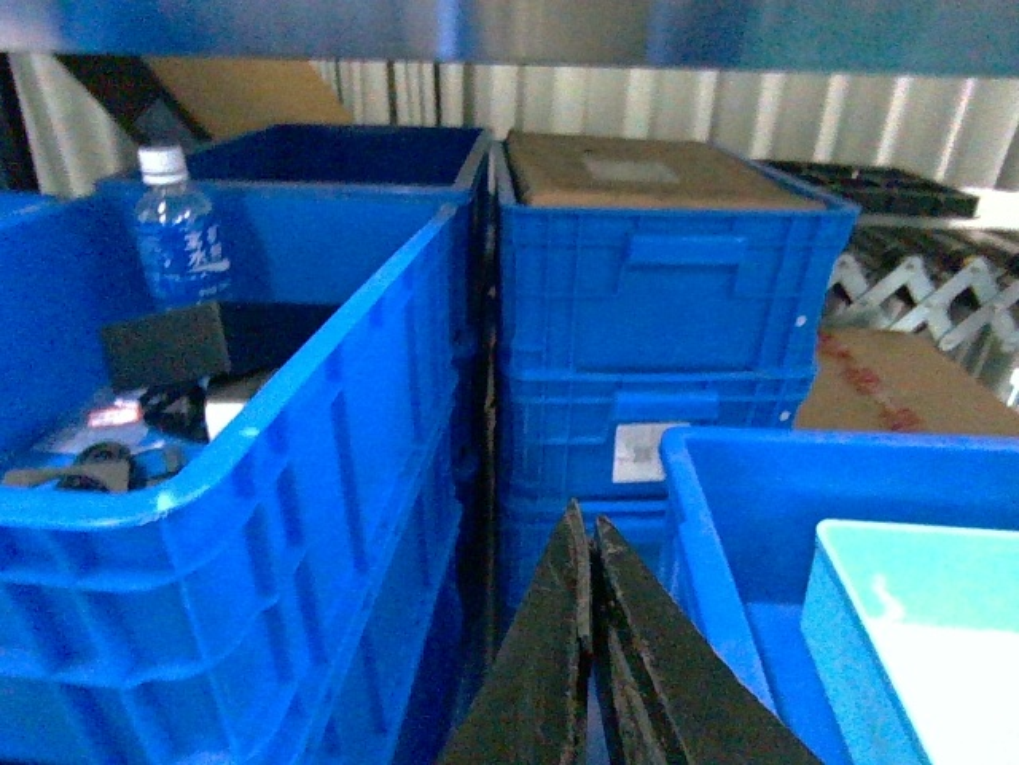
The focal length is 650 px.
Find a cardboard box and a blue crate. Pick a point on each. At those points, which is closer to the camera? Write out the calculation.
Cardboard box: pixel (561, 171), depth: about 68.7 cm
Blue crate: pixel (610, 290), depth: about 58.4 cm
Comparison: 58.4 < 68.7
Closer: blue crate
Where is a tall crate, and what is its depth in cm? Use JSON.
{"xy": [179, 612], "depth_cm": 21.3}
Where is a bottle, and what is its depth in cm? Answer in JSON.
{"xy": [185, 263], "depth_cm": 52.4}
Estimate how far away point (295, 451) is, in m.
0.270
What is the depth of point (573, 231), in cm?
55.9
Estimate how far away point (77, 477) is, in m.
0.440
